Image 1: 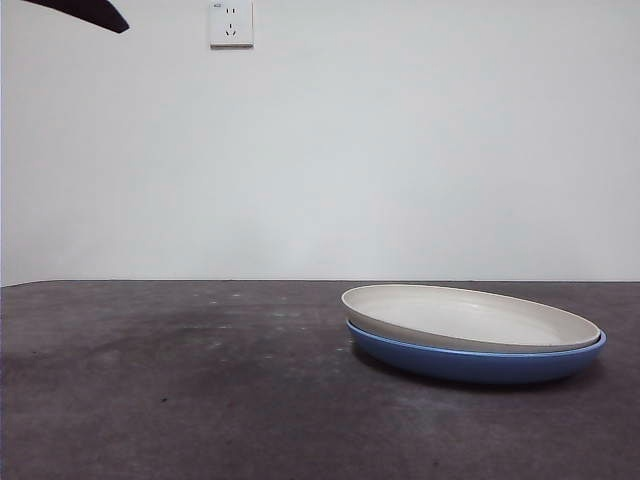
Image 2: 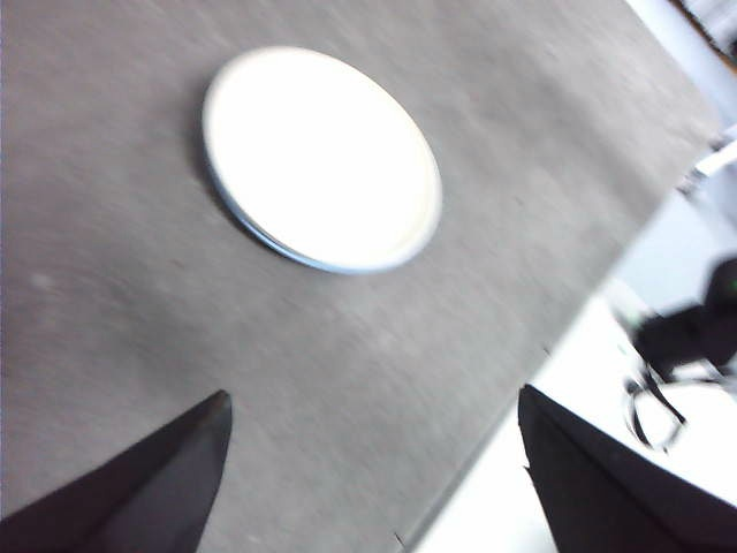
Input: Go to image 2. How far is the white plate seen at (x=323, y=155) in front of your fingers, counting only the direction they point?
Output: 360 millimeters
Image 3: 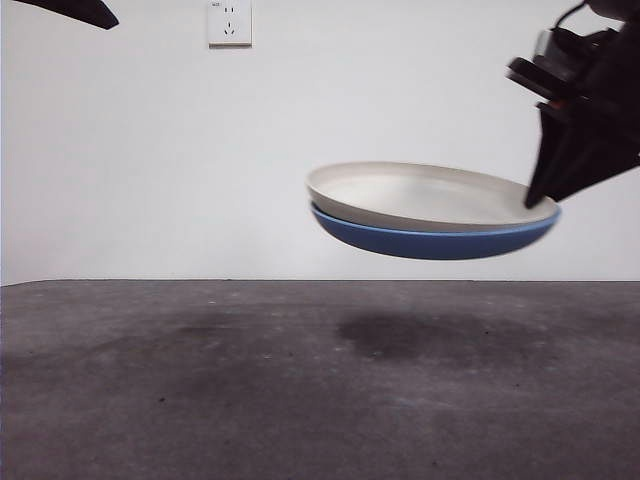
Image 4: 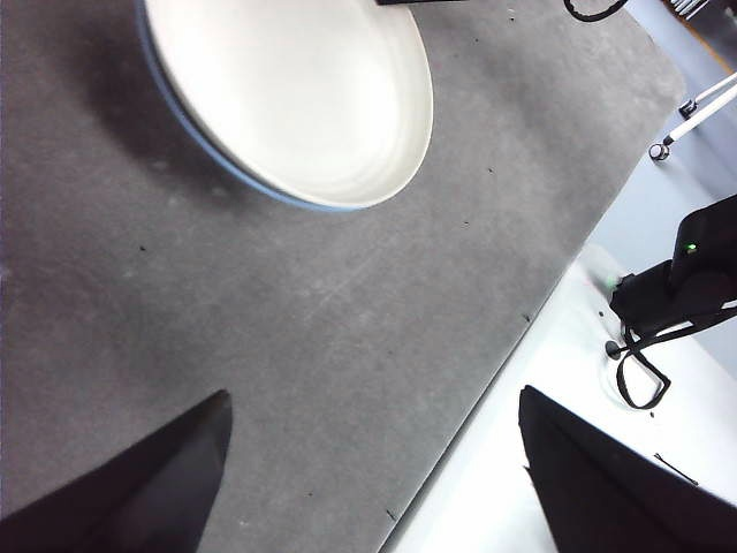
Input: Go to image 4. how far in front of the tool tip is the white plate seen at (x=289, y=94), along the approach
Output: 270 millimeters
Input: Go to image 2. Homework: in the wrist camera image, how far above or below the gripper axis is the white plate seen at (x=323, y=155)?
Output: Up 10 millimeters
